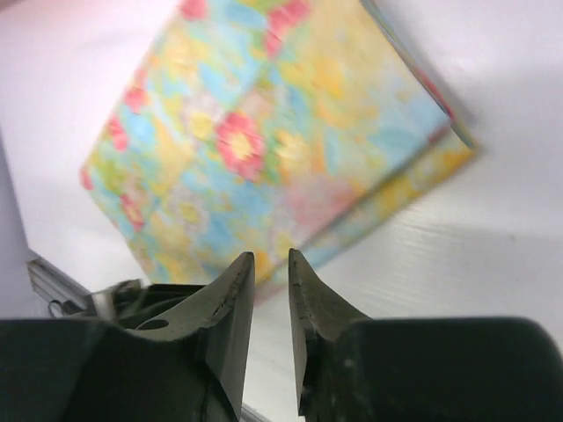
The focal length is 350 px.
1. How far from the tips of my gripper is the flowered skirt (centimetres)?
12.1
